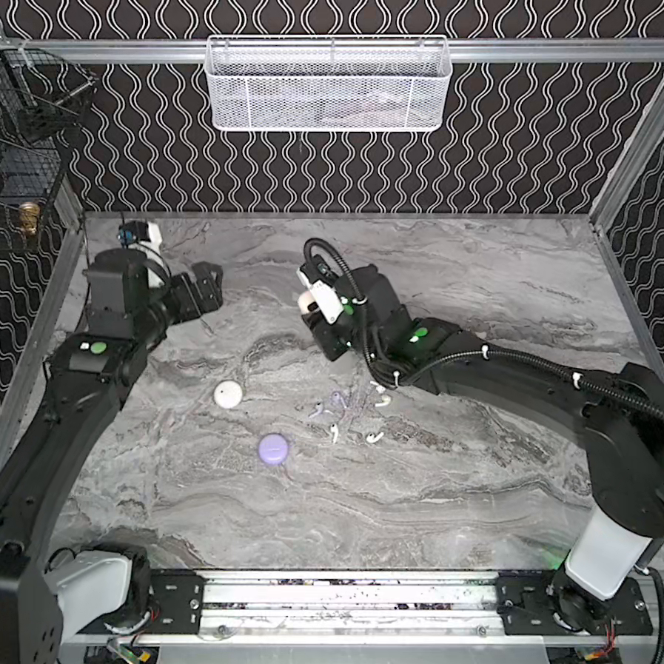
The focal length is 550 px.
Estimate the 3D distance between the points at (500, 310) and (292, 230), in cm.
46.1
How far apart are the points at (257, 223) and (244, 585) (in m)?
0.709
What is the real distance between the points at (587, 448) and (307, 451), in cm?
50.6
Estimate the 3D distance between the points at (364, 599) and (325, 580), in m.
0.060
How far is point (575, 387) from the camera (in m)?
0.508
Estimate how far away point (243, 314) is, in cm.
106.9
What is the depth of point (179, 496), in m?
0.859
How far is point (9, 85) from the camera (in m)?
0.955
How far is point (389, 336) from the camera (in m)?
0.670
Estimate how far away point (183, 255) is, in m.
1.162
